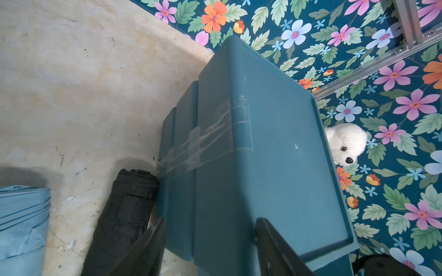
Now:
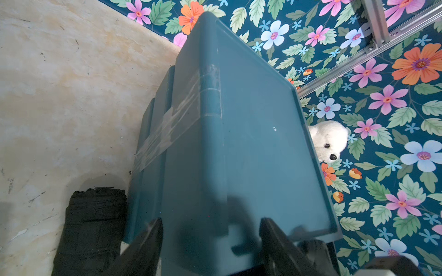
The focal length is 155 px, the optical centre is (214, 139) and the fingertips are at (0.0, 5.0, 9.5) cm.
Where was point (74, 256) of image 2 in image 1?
[115, 221]
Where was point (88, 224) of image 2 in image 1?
[129, 198]
